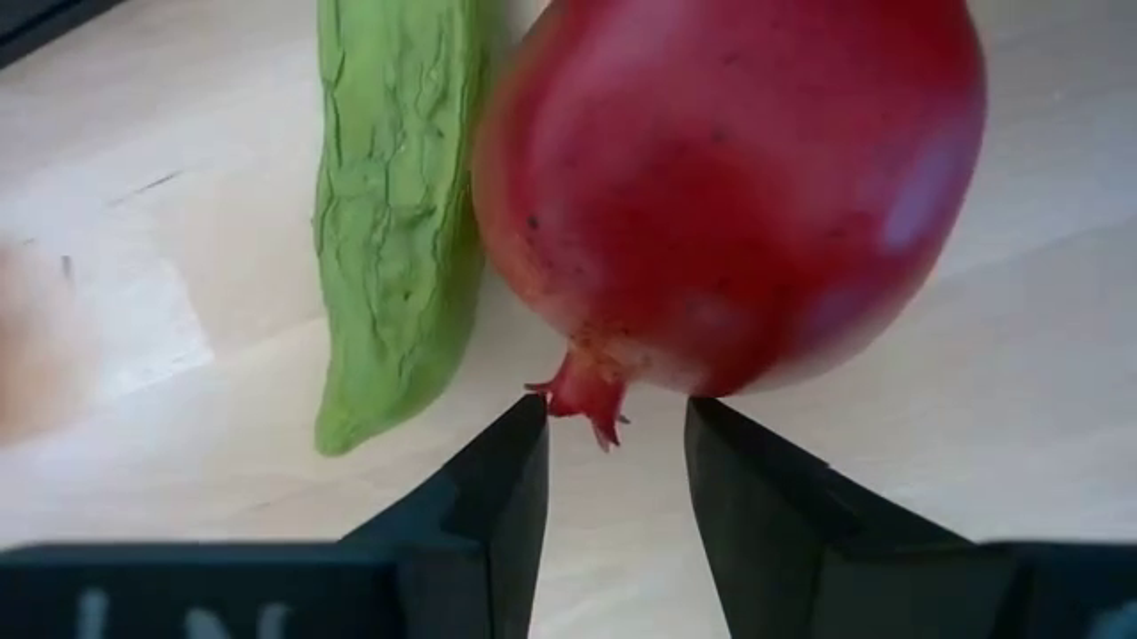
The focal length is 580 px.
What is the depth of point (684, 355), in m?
0.087
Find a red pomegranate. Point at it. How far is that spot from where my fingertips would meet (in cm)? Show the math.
Where the fingertips would meet: pixel (621, 413), depth ~ 10.9 cm
Red pomegranate: pixel (738, 178), depth ~ 7.5 cm
Forward = object depth - fingertip depth = 7.5 - 10.9 = -3.4 cm
Right of the fingertips ~ 1.2 cm
Down from the fingertips ~ -3.6 cm
Straight-line distance = sqrt(forward**2 + right**2 + down**2) = sqrt((-3.4)**2 + 1.2**2 + (-3.6)**2) = 5.1 cm
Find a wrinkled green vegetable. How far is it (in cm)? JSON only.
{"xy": [400, 196], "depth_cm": 12.1}
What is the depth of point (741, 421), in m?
0.087
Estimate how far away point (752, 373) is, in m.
0.089
